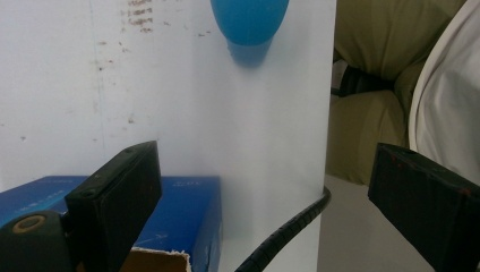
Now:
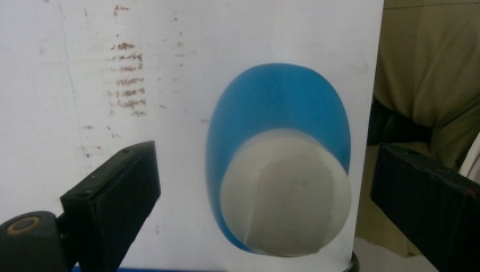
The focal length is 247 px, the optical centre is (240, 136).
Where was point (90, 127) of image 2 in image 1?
[103, 43]
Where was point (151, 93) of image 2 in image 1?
[157, 12]
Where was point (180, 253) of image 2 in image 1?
[177, 159]
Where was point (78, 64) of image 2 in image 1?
out of view
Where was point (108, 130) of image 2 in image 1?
[119, 46]
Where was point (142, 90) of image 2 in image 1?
[149, 9]
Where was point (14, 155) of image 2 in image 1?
[34, 70]
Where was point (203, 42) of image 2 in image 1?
out of view
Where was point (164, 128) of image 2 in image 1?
[167, 43]
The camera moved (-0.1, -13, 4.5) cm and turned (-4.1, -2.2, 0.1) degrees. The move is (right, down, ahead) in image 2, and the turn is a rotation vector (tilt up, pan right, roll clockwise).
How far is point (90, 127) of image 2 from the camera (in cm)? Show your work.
Match in image 1: (103, 43)
Lens distortion: small
Corrected for the turn = (103, 43) rotated by (4.1, 2.2, -0.1) degrees = (111, 25)
Parallax in y = 25 - 127 = -102 px
Pixels from centre = 25 - 136 = -111 px
Depth = (focal length * move down - pixels from centre * move ahead) / parallax = (247 * (-13) - (-111) * 4.5) / (-102) = (-3211 - (-499.5)) / (-102) = -2711.5 / (-102) = 26.6 cm
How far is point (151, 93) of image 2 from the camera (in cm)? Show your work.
Match in image 1: (157, 12)
Lens distortion: small
Corrected for the turn = (157, 12) rotated by (4.1, 2.2, -0.1) degrees = (164, -9)
Parallax in y = -9 - 93 = -102 px
Pixels from centre = -9 - 136 = -145 px
Depth = (focal length * move down - pixels from centre * move ahead) / parallax = (247 * (-13) - (-145) * 4.5) / (-102) = (-3211 - (-652.5)) / (-102) = -2558.5 / (-102) = 25.1 cm
